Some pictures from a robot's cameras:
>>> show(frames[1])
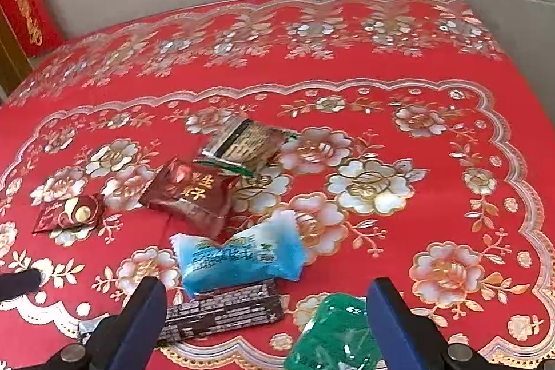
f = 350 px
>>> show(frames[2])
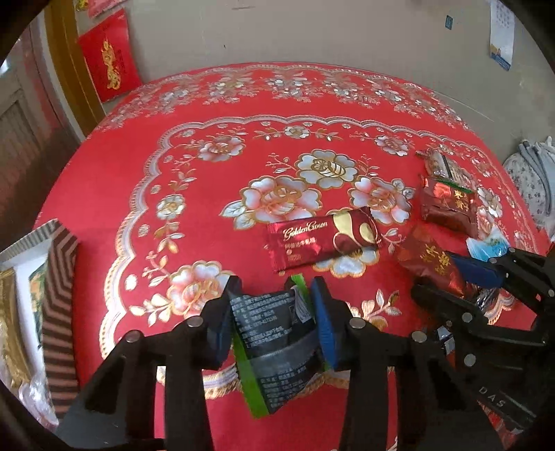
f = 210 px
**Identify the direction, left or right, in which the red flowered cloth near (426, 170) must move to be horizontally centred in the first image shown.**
left

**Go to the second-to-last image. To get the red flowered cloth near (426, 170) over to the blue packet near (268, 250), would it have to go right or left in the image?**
left

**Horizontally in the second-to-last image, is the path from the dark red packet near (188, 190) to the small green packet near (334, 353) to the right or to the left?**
right

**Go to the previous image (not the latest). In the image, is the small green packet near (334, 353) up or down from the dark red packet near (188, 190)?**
down

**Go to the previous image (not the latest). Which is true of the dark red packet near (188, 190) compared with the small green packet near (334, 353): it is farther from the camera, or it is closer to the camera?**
farther

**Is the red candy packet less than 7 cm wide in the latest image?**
Yes.

